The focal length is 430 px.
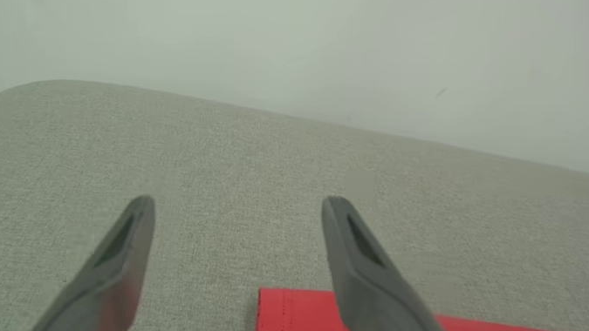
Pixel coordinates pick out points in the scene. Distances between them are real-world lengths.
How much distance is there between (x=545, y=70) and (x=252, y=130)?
18.20 inches

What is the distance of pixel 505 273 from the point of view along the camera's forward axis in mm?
322

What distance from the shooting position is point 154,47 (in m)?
0.574

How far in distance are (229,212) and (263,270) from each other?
56 millimetres

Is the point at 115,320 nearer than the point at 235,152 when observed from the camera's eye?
Yes

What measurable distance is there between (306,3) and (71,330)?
55.0cm

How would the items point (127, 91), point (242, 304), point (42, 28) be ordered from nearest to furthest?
1. point (242, 304)
2. point (127, 91)
3. point (42, 28)

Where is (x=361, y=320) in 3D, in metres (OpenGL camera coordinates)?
(0.012, -0.029, -0.082)

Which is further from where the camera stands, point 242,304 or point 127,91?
point 127,91

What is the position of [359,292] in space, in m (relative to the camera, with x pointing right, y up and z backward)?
(0.012, -0.024, -0.082)

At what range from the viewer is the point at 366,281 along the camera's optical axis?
0.080 metres

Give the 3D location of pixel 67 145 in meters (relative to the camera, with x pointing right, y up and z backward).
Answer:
(-0.188, 0.016, -0.329)

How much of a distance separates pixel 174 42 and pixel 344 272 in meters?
0.552

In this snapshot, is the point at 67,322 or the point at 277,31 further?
the point at 277,31

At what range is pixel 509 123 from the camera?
685 mm

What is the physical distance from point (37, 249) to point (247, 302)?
134mm

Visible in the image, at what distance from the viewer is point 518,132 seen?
697 mm

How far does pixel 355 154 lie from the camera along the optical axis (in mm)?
417

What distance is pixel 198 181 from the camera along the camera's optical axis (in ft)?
1.060

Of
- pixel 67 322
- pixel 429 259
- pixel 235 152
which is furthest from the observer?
pixel 235 152

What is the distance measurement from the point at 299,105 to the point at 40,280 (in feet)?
1.545

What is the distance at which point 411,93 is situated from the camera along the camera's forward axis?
64.5 cm

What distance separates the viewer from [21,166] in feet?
0.981
